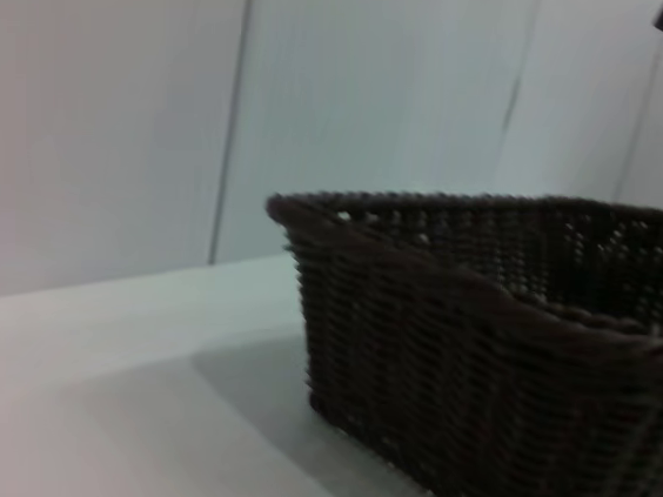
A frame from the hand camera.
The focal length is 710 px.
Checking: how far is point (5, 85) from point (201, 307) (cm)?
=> Around 15.8cm, point to point.
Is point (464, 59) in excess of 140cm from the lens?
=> Nope
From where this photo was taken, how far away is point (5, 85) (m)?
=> About 0.354m.
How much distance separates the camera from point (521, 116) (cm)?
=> It's 68.8cm away.
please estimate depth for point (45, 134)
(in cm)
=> That's 37.5cm.
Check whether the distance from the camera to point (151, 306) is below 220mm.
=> Nope
